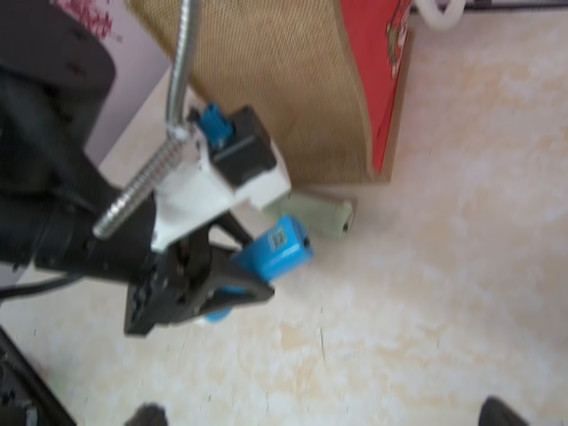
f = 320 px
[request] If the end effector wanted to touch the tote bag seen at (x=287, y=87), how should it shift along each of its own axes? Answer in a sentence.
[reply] Relative to the gripper's fingertips, the tote bag seen at (x=287, y=87) is positioned 1.4 inches left, 2.8 inches up and 10.7 inches forward.
